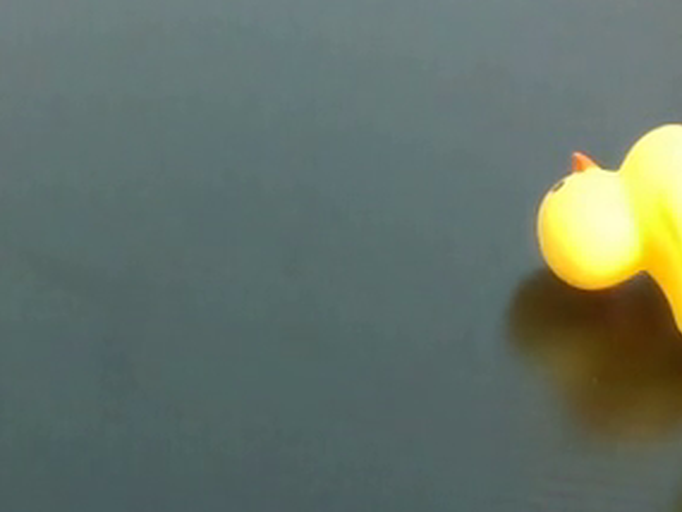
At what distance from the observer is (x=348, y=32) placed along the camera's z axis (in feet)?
1.528

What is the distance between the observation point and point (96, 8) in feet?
1.472

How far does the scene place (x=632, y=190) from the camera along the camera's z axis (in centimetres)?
36.3

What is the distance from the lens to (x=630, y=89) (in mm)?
471

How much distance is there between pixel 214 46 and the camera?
0.443 meters

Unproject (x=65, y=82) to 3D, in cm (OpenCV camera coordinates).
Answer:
(-7.8, -4.9, 41.2)

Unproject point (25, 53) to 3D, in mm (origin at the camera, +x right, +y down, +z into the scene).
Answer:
(-91, -58, 419)

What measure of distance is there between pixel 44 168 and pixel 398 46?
0.137 metres

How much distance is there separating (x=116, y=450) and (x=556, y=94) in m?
0.215

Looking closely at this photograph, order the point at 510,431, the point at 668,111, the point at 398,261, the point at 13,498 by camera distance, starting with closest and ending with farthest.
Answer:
the point at 13,498, the point at 510,431, the point at 398,261, the point at 668,111

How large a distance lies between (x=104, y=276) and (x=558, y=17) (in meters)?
0.220

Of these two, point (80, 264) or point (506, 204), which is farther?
point (506, 204)

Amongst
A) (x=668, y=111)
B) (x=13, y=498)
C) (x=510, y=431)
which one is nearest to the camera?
(x=13, y=498)

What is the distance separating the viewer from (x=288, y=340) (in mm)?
339

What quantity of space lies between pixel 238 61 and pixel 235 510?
7.25 inches

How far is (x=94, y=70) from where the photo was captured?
1.375 feet

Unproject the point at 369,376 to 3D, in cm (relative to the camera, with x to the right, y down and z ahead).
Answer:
(0.7, 2.8, 33.5)

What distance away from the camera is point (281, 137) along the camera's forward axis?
1.343 ft

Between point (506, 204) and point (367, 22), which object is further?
point (367, 22)

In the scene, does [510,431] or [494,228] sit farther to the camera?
[494,228]

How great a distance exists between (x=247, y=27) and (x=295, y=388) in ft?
0.546

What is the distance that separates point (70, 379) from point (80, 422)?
0.045 feet

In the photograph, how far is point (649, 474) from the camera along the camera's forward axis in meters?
0.326
